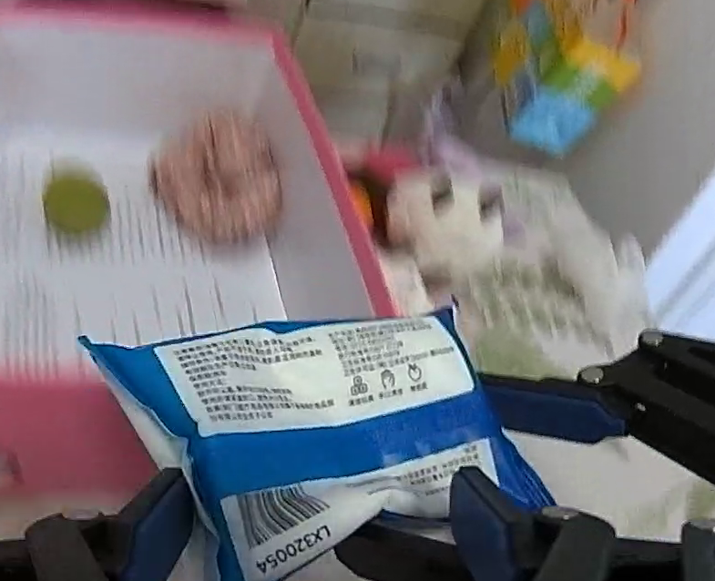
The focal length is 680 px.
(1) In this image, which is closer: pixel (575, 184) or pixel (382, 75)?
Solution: pixel (575, 184)
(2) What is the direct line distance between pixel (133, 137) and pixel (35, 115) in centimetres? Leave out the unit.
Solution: 7.6
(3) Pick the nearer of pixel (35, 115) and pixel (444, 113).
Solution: pixel (35, 115)
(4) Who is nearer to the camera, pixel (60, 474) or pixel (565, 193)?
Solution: pixel (60, 474)
